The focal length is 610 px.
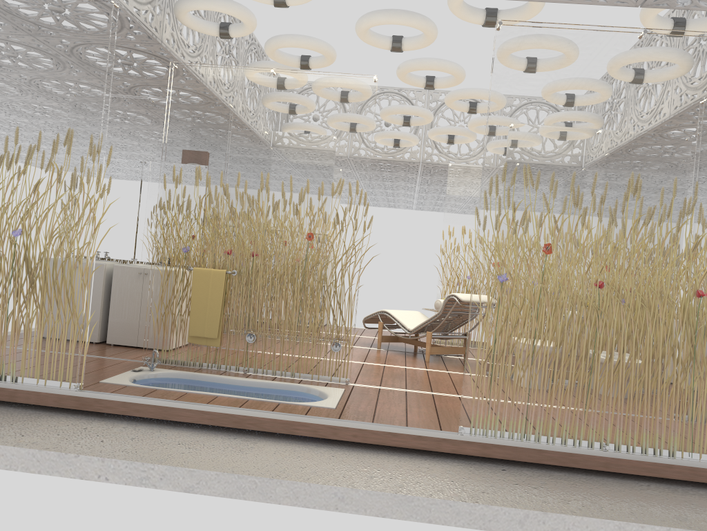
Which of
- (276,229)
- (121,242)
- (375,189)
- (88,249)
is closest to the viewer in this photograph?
(88,249)

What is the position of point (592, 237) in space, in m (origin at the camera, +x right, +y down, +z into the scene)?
(1.47, -0.17, 3.77)

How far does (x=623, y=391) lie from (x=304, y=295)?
257 cm

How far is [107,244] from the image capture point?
260 inches

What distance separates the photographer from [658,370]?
3726 millimetres

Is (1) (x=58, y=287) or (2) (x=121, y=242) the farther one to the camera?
(2) (x=121, y=242)

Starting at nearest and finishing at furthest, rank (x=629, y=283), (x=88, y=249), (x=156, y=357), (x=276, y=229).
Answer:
(x=629, y=283)
(x=88, y=249)
(x=156, y=357)
(x=276, y=229)

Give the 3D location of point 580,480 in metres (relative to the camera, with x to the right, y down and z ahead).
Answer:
(1.37, 1.29, 3.68)

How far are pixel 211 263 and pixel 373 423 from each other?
2143mm

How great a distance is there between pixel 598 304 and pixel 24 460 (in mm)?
3426

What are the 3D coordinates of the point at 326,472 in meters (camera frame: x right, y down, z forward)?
(-0.15, 1.15, 3.40)

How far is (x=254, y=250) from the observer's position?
17.1 feet

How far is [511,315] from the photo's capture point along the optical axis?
3801 mm

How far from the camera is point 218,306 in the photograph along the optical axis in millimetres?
5142

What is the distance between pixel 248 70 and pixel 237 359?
2.47m

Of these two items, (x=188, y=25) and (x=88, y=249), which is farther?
(x=188, y=25)

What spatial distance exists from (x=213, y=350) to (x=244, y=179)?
1486 mm

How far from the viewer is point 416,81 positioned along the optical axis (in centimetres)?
657

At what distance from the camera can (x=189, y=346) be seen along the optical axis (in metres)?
5.25

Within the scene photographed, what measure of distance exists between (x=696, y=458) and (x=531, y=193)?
188 centimetres

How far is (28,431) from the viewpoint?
11.9 feet

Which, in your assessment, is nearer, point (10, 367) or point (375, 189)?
point (10, 367)

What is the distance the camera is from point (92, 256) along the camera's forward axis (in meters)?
4.06
